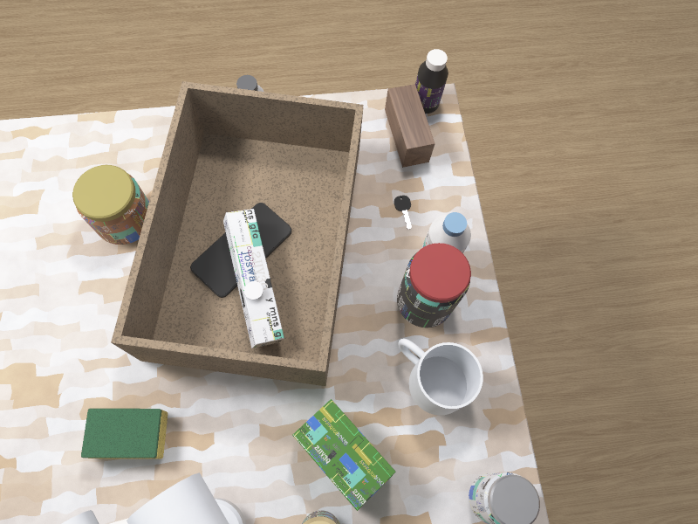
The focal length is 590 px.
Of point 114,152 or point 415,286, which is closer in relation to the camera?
point 415,286

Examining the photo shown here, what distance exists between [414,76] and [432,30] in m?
0.196

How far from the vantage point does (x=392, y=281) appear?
869mm

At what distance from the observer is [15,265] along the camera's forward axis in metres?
0.858

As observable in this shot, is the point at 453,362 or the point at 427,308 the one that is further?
the point at 453,362

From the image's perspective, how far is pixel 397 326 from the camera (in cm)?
84.6

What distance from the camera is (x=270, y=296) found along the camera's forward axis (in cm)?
80.7

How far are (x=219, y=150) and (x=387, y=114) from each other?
277mm

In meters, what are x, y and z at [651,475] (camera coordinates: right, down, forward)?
(0.756, 0.533, 1.469)

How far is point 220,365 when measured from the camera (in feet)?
2.494

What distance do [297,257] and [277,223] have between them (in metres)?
0.061

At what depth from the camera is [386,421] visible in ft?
2.624

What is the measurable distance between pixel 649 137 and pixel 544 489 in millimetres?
1104

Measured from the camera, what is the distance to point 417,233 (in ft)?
2.942

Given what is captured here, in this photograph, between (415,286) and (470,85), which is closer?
(415,286)

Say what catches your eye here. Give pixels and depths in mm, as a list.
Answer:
- bottle (432, 79): 894 mm
- mug (442, 376): 819 mm
- jar (434, 285): 726 mm
- box (250, 271): 809 mm

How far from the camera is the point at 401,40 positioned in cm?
190.6

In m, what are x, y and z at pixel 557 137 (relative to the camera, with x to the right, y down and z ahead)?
(0.637, -0.381, 1.799)
